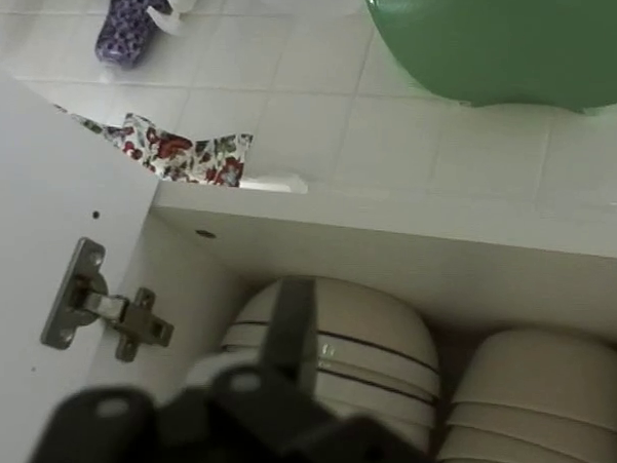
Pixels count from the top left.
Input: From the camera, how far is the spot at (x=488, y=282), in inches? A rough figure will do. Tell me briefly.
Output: In camera coordinates, the spot at (x=488, y=282) has a depth of 17 inches.
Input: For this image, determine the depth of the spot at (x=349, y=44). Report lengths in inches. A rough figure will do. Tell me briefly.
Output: Relative to the camera, the spot at (x=349, y=44) sits at a depth of 36 inches.
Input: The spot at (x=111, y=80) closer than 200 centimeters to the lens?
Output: yes
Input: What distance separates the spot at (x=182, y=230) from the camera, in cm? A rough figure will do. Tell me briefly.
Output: The depth of the spot at (x=182, y=230) is 49 centimeters.
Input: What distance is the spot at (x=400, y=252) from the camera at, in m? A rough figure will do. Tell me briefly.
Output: Seen from the camera, the spot at (x=400, y=252) lies at a depth of 0.42 meters.
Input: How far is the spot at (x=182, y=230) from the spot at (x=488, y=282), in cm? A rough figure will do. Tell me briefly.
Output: The straight-line distance between the spot at (x=182, y=230) and the spot at (x=488, y=282) is 20 centimeters.
